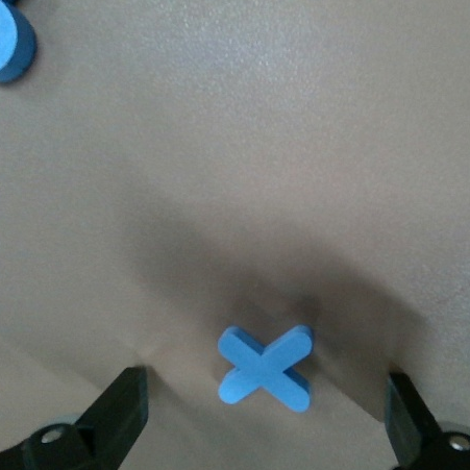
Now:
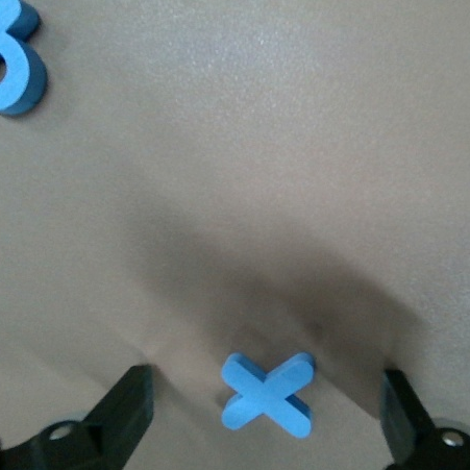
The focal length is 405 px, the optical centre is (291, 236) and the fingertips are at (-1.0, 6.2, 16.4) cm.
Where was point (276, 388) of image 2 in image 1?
[274, 360]
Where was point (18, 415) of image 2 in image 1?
[11, 416]
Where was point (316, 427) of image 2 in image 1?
[315, 408]
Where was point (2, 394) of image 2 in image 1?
out of view
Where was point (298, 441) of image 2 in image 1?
[297, 415]
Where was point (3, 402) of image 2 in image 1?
out of view
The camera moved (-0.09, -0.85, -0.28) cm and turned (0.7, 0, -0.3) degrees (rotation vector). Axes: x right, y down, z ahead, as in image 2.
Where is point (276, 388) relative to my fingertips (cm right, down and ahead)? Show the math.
Match in image 1: (274, 360)
Lens distortion: small
Without the rotation = (274, 360) rotated by (-0.7, 0, 0.3) degrees = (273, 365)
Shift in y = 365 - 388 = -23 px
Pixels from centre = 365 - 236 = 129 px
Depth = (focal length * move down - pixels from centre * move ahead) / shift = (405 * (-0.85) - 129 * (-0.28)) / (-23) = (-344.25 - (-36.12)) / (-23) = -308.13 / (-23) = 13.4 cm
Right of the camera = (x - centre x) * depth / focal length = (276 - 291) * 13.4 / 405 = -0.5 cm
Down from the camera = (y - centre y) * depth / focal length = (388 - 236) * 13.4 / 405 = 5.0 cm
From the fingertips = (right, down, depth) - fingertips = (-0.5, 5.0, 13.4) - (-1.0, 6.2, 16.4) = (0.5, -1.2, -3.0) cm
If I closed now, would that point be between the fingertips? maybe
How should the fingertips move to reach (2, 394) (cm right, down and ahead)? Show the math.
Match in image 1: out of view, so can't triangulate
Depth by eye: about 15.0 cm
Right of the camera = (x - centre x) * depth / focal length = (2 - 291) * 15.0 / 405 = -10.7 cm
Down from the camera = (y - centre y) * depth / focal length = (394 - 236) * 15.0 / 405 = 5.9 cm
From the fingertips = (right, down, depth) - fingertips = (-10.7, 5.9, 15.0) - (-1.0, 6.2, 16.4) = (-9.7, -0.3, -1.4) cm
If I closed now, would that point be between the fingertips? no
